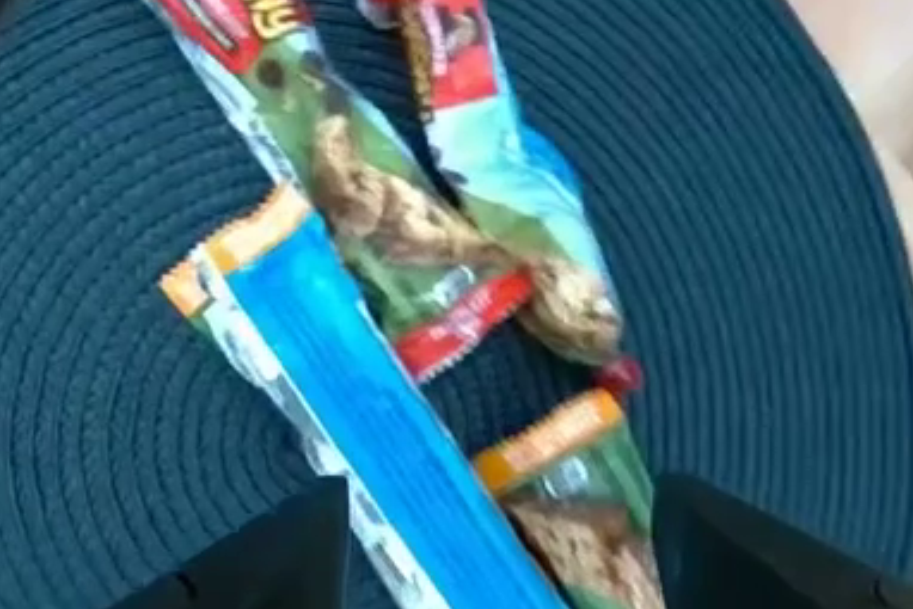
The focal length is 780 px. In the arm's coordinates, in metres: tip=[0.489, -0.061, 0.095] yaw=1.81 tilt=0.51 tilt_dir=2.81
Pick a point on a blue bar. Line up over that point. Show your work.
Blue bar: at (385, 452)
Where the gripper would land: (391, 484)
Offset right in the image ≈ -0.001 m
Offset up in the image ≈ 0.008 m
Image right, in the arm's axes = (cos(yaw), sin(yaw)) = (cos(1.81), sin(1.81)) = (-0.237, 0.972)
Image up, in the arm's axes = (-sin(yaw), cos(yaw)) = (-0.972, -0.237)
Move = offset right · image right + offset up · image up = -0.001 · (-0.237, 0.972) + 0.008 · (-0.972, -0.237) = (-0.008, -0.003) m
New position = tip + move = (0.489, -0.061) + (-0.008, -0.003) = (0.481, -0.064) m
Distance to move = √((-0.008)² + (-0.003)²) = 0.009 m
Lined up to begin with (within 0.02 m)? 0.009 < 0.02, so yes
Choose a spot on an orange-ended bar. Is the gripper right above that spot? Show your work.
Orange-ended bar: at (603, 567)
Where the gripper would land: (391, 484)
Offset right in the image ≈ 0.053 m
Offset up in the image ≈ -0.022 m
Image right, in the arm's axes = (cos(yaw), sin(yaw)) = (cos(1.81), sin(1.81)) = (-0.237, 0.972)
Image up, in the arm's axes = (-sin(yaw), cos(yaw)) = (-0.972, -0.237)
Move = offset right · image right + offset up · image up = 0.053 · (-0.237, 0.972) + (-0.022) · (-0.972, -0.237) = (0.009, 0.057) m
New position = tip + move = (0.489, -0.061) + (0.009, 0.057) = (0.498, -0.004) m
Distance to move = √(0.009² + 0.057²) = 0.058 m
Lined up (within 0.02 m)? 0.058 ≥ 0.02, so no
